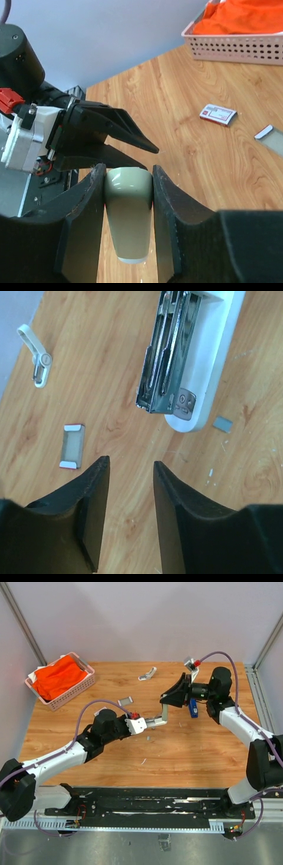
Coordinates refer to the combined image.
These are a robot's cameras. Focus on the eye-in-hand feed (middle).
(1) How far are the white clip at (34, 350) and the staples at (222, 423) from each other? A rough figure will do.
Solution: 370 millimetres
(2) How far are the spot at (12, 364) and the spot at (202, 485) from each other? A rough figure will do.
Solution: 494 millimetres
(3) How far are the spot at (205, 459) and the spot at (6, 423) from each other? A rough figure will do.
Solution: 432 millimetres
(4) How far are the spot at (81, 356) and the spot at (107, 405) from each other? A rough figure will do.
Solution: 119 millimetres
